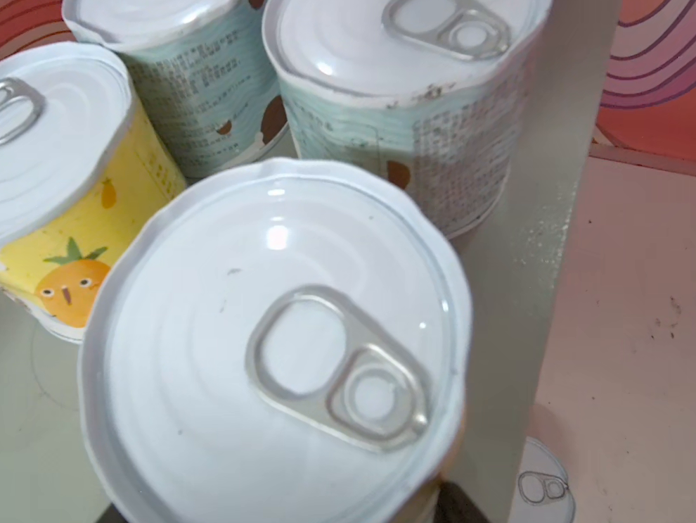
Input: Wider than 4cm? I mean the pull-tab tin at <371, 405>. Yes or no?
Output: no
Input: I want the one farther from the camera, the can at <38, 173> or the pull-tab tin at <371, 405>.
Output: The farther one is the can.
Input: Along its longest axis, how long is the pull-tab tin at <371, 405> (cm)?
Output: Maybe 3.2cm.
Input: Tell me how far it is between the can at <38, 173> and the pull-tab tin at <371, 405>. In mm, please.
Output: Around 106mm, point to point.
